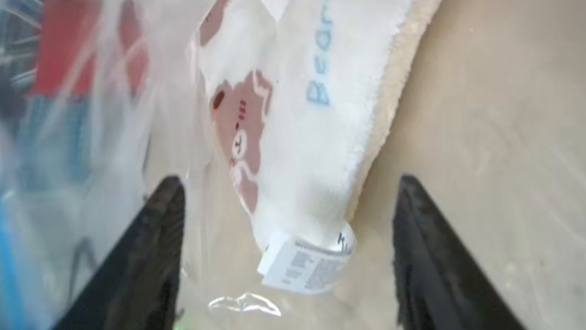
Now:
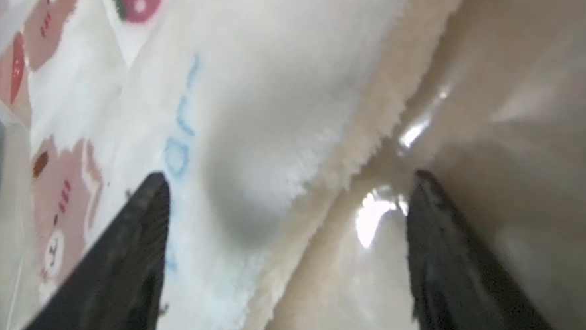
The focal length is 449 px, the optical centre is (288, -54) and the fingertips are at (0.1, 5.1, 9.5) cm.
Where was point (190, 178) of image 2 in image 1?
[334, 45]
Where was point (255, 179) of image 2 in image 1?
[372, 28]
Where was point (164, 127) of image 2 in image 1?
[313, 30]
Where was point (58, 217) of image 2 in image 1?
[238, 123]
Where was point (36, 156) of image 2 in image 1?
[214, 97]
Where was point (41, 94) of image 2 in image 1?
[211, 59]
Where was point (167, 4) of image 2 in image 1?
out of view
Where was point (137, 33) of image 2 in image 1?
out of view
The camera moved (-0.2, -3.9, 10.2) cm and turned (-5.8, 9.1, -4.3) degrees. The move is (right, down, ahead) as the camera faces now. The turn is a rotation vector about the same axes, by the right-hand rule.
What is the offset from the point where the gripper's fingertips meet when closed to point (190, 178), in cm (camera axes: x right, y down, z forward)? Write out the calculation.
In image 1: (334, 45)
Lens distortion: small
Corrected for the turn = (334, 45) rotated by (5.8, -9.1, 4.3) degrees = (257, -2)
Disparity in y = -2 - 178 = -180 px
Pixels from centre = -2 - (-54) = 52 px
Depth = (focal length * move down - pixels from centre * move ahead) / disparity = (449 * (-3.9) - 52 * 10.2) / (-180) = (-1751.1 - 530.4) / (-180) = -2281.5 / (-180) = 12.7 cm
Right of the camera ≈ -2.8 cm
Down from the camera ≈ 6.1 cm
From the fingertips = (right, down, depth) - fingertips = (-2.8, 6.1, 12.7) - (0.1, 5.1, 9.5) = (-2.9, 1.0, 3.2) cm
Between the fingers? no
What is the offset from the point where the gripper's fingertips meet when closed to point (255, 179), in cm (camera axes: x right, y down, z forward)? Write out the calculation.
In image 1: (372, 28)
Lens distortion: small
Corrected for the turn = (372, 28) rotated by (5.8, -9.1, 4.3) degrees = (295, -16)
Disparity in y = -16 - 179 = -195 px
Pixels from centre = -16 - (-54) = 38 px
Depth = (focal length * move down - pixels from centre * move ahead) / disparity = (449 * (-3.9) - 38 * 10.2) / (-195) = (-1751.1 - 387.6) / (-195) = -2138.7 / (-195) = 11.0 cm
Right of the camera ≈ -0.8 cm
Down from the camera ≈ 5.3 cm
From the fingertips = (right, down, depth) - fingertips = (-0.8, 5.3, 11.0) - (0.1, 5.1, 9.5) = (-0.9, 0.2, 1.5) cm
Between the fingers? maybe
